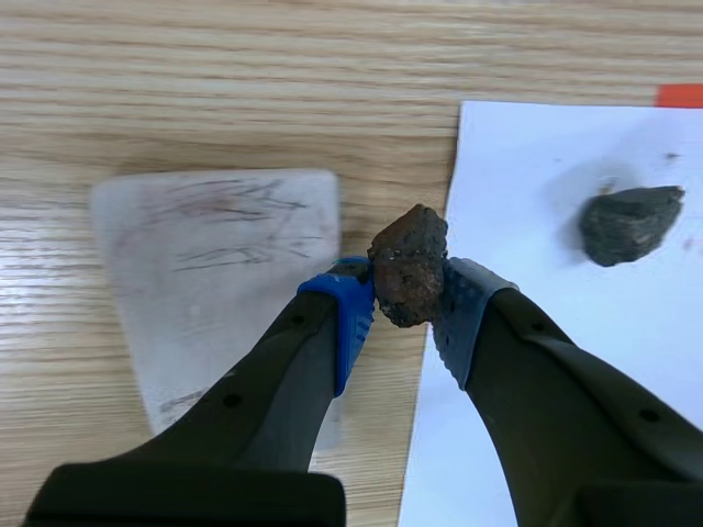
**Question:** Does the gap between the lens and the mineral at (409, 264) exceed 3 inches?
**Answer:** Yes.

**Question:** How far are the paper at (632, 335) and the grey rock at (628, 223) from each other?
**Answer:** 2.4 inches.

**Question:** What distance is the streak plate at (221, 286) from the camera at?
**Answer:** 4.7 inches.

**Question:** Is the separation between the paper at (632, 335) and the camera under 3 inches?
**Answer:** No.

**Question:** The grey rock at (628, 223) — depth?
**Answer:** 4.9 inches.

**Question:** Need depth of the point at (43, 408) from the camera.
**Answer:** 5.7 inches.

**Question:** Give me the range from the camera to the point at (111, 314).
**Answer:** 5.2 inches.

